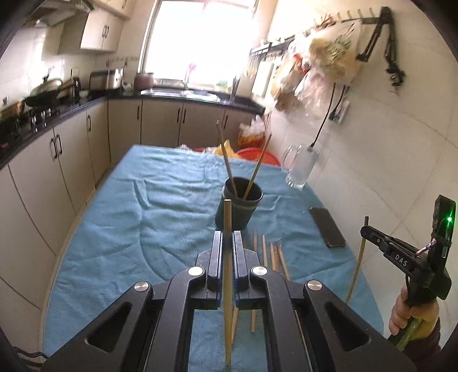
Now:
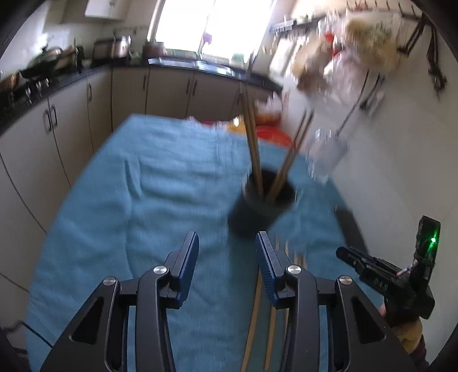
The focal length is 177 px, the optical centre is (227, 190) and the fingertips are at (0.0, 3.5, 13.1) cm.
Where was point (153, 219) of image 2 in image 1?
[159, 221]
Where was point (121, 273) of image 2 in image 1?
[136, 257]
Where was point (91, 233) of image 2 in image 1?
[111, 232]
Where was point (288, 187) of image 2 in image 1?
[255, 187]
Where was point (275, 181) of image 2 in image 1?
[248, 186]
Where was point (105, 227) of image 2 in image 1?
[121, 227]
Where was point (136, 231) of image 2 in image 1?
[147, 230]
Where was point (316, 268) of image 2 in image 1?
[292, 255]
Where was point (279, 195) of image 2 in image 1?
[248, 195]
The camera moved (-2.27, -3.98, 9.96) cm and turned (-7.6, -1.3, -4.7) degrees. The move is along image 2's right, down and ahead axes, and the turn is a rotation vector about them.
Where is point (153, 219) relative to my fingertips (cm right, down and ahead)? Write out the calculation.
In image 1: (159, 221)
Lens distortion: small
Corrected for the turn = (159, 221) rotated by (7.6, 1.3, 4.7) degrees = (163, 192)
Shift in y = 192 - 219 = -27 px
Pixels from centre = 192 - 190 = 2 px
Depth = (focal length * move down - pixels from centre * move ahead) / shift = (177 * (-3.98) - 2 * 9.96) / (-27) = (-704.46 - 19.92) / (-27) = -724.38 / (-27) = 26.8 cm
Right of the camera ~ -12.2 cm
Down from the camera ~ 4.8 cm
Offset = (right, down, depth) - fingertips = (-12.2, 4.8, 26.8) - (0.0, 3.5, 13.1) = (-12.2, 1.3, 13.7) cm
Between the fingers? no
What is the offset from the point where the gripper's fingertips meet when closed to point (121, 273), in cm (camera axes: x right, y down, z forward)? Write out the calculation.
In image 1: (136, 257)
Lens distortion: too large to triangulate
Estimated depth ~ 18.6 cm
Right of the camera ~ -14.2 cm
Down from the camera ~ 11.1 cm
Offset = (right, down, depth) - fingertips = (-14.2, 11.1, 18.6) - (0.0, 3.5, 13.1) = (-14.2, 7.6, 5.5) cm
Between the fingers? no
